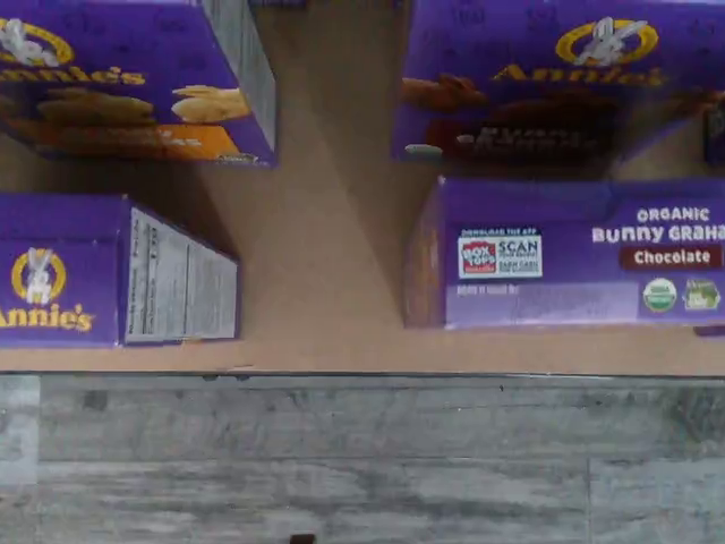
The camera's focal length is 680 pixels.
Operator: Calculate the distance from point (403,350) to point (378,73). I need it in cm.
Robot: Roughly 16.9 cm.
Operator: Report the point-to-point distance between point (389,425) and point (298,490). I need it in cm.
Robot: Roughly 7.5 cm.
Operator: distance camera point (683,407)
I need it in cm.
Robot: Roughly 47.3 cm.
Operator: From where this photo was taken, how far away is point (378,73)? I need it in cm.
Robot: Roughly 41.7 cm.
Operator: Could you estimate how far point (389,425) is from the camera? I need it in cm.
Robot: Roughly 47.0 cm.
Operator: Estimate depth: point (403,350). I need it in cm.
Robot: Roughly 40.5 cm.
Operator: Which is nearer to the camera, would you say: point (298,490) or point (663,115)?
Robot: Point (663,115).
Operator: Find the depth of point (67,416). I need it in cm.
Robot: Roughly 46.6 cm.
